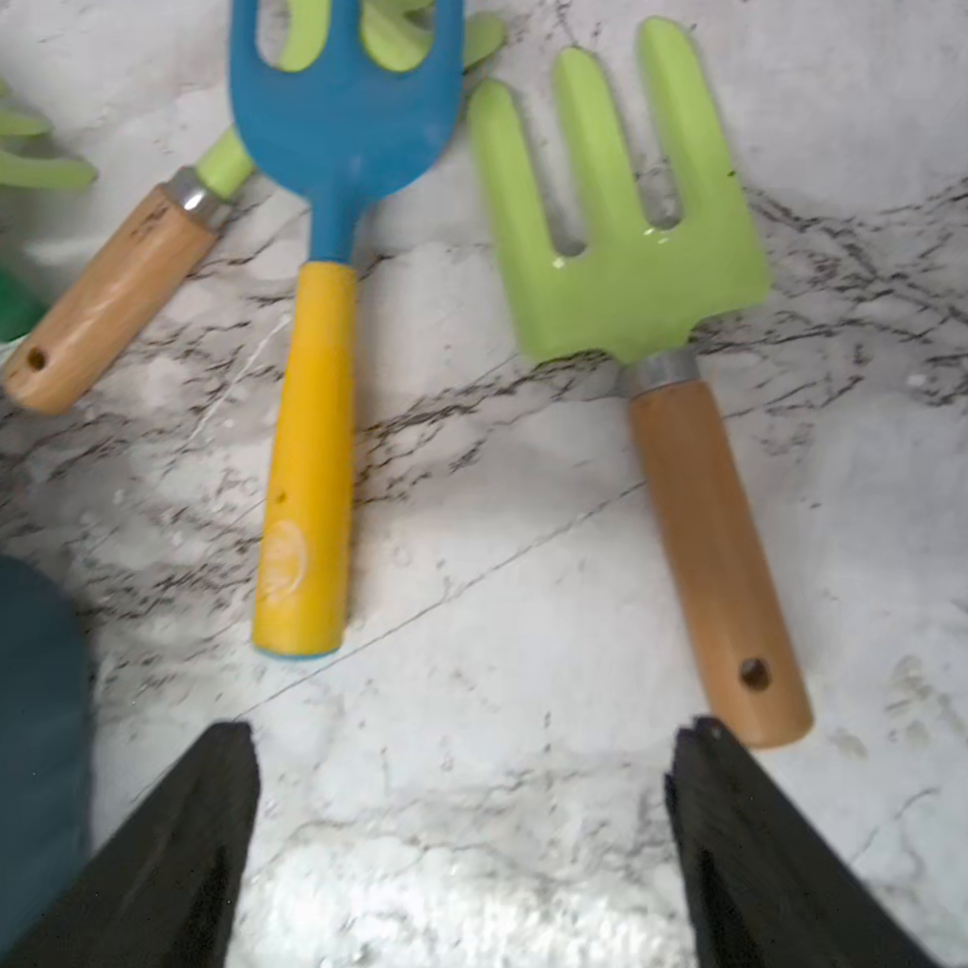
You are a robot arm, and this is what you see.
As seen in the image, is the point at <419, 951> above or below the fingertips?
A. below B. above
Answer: A.
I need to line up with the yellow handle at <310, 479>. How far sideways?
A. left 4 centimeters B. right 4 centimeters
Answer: A.
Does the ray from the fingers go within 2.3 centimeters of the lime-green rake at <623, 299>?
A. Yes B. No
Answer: B.
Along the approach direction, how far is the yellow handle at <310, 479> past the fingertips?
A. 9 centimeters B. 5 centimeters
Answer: A.
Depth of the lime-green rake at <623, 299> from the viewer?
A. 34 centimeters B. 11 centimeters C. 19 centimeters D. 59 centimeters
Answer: C.
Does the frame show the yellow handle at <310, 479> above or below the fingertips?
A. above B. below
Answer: A.
